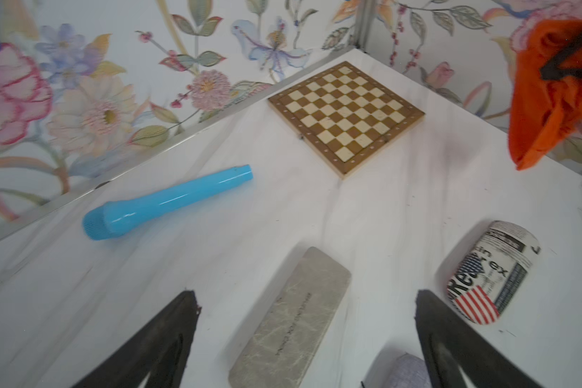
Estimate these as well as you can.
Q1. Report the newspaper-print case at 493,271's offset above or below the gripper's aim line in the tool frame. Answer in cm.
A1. down by 15.8cm

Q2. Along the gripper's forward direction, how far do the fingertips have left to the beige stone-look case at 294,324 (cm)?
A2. 10.4cm

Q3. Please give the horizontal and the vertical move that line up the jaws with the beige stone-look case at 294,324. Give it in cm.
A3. left by 1.4cm / down by 17.8cm

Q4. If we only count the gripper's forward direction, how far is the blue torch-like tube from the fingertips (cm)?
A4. 22.9cm

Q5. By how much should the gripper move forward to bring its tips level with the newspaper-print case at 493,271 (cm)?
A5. 15.4cm

